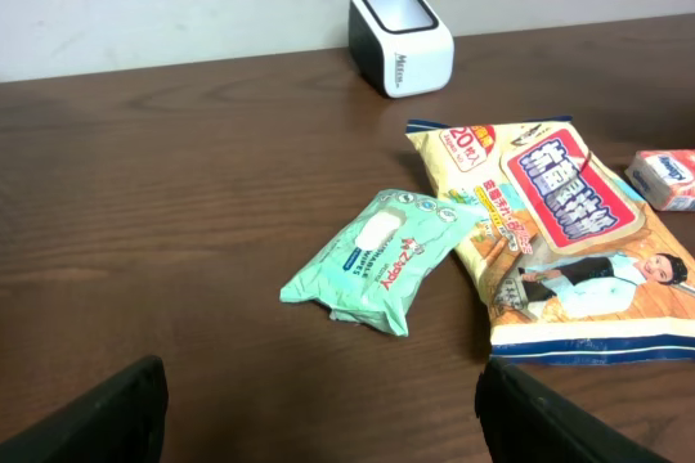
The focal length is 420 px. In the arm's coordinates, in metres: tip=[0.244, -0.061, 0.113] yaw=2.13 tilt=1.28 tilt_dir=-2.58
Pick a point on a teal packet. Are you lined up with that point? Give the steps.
Teal packet: pixel (363, 275)
Spot straight below the gripper: below the image
Error right in the image ≈ 0.027 m
Error up in the image ≈ 0.117 m
Image right, in the arm's axes = (cos(yaw), sin(yaw)) = (cos(2.13), sin(2.13)) = (-0.531, 0.848)
Image up, in the arm's axes = (-sin(yaw), cos(yaw)) = (-0.848, -0.531)
Move = error right × image right + error up × image up = 0.027 × (-0.531, 0.848) + 0.117 × (-0.848, -0.531) = (-0.114, -0.039) m
Target = tip + move = (0.244, -0.061) + (-0.114, -0.039) = (0.130, -0.100) m
Length of the move = √((-0.114)² + (-0.039)²) = 0.120 m
Lined up (within 0.02 m)? 0.120 ≥ 0.02, so no
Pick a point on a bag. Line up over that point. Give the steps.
Bag: pixel (601, 295)
Spot straight below the gripper: below the image
Error right in the image ≈ 0.143 m
Error up in the image ≈ 0.085 m
Image right, in the arm's axes = (cos(yaw), sin(yaw)) = (cos(2.13), sin(2.13)) = (-0.531, 0.848)
Image up, in the arm's axes = (-sin(yaw), cos(yaw)) = (-0.848, -0.531)
Move = error right × image right + error up × image up = 0.143 × (-0.531, 0.848) + 0.085 × (-0.848, -0.531) = (-0.148, 0.076) m
Target = tip + move = (0.244, -0.061) + (-0.148, 0.076) = (0.096, 0.015) m
Length of the move = √((-0.148)² + 0.076²) = 0.166 m
Lined up to begin with (within 0.02 m)? 0.166 ≥ 0.02, so no
